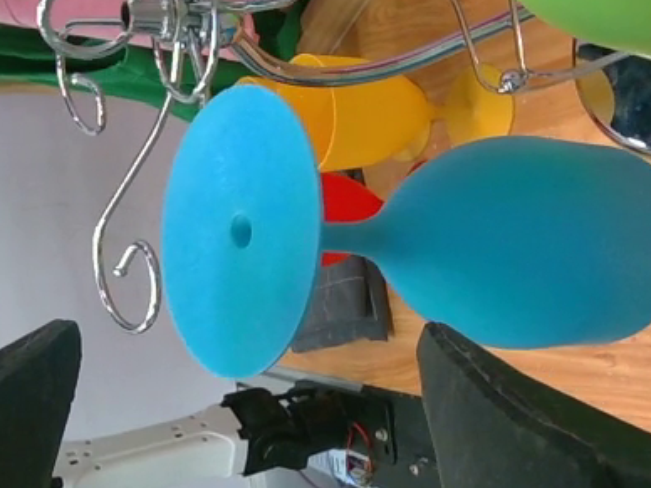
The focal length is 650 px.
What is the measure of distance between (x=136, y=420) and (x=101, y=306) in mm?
178

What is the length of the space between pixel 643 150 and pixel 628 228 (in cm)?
22.7

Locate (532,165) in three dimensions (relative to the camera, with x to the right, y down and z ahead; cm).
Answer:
(6.6, -2.5, 21.7)

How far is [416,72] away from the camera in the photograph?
0.60 metres

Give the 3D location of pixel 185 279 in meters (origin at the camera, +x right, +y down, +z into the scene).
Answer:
(-0.041, 0.010, 0.186)

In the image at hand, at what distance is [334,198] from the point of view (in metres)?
0.52

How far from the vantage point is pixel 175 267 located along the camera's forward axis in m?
0.19

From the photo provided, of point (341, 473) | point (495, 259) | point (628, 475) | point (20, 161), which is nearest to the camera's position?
point (628, 475)

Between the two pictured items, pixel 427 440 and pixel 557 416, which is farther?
pixel 427 440

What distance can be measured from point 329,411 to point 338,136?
399mm

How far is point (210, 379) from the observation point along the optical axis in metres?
1.01

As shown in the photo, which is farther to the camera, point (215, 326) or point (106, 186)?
point (106, 186)

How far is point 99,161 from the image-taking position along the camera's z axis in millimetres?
945

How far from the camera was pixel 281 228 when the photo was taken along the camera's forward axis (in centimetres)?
15.2

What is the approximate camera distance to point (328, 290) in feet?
2.35

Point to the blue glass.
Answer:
[532, 249]

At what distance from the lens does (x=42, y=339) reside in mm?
125

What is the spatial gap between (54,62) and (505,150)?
434mm
